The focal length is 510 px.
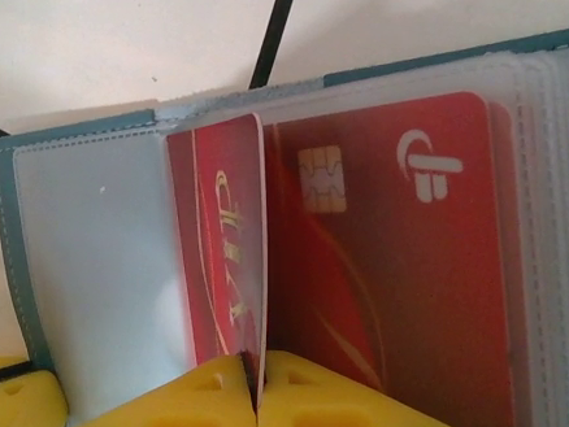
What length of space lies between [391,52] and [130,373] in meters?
0.103

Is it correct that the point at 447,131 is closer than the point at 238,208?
Yes

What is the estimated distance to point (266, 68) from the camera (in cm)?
10.8

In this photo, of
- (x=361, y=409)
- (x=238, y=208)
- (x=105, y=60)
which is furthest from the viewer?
(x=105, y=60)

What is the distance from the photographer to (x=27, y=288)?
0.145m

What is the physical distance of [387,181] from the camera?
8.7 centimetres

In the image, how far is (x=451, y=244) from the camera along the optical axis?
81mm

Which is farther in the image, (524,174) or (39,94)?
(39,94)

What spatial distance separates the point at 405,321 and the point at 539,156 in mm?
33

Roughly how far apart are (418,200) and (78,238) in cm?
9.3

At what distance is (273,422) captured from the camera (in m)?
0.067

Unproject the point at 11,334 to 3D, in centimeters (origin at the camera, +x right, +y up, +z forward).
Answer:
(-8.5, -3.8, 15.5)

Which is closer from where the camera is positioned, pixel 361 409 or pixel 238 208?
pixel 361 409

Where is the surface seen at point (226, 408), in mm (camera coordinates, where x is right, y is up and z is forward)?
(-8, -27, 71)

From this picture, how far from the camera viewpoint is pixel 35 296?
0.145m

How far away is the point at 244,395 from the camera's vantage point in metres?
0.075

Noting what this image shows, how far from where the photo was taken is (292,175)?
100 mm

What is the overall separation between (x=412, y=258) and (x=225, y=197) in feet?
0.134

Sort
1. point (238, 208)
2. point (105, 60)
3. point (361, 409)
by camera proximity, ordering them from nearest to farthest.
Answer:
point (361, 409), point (238, 208), point (105, 60)

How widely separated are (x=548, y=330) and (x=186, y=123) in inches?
3.23

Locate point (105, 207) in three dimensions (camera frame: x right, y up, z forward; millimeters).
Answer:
(-46, 2, 130)

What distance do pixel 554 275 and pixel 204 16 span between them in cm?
8.5

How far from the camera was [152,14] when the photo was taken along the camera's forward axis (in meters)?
0.117
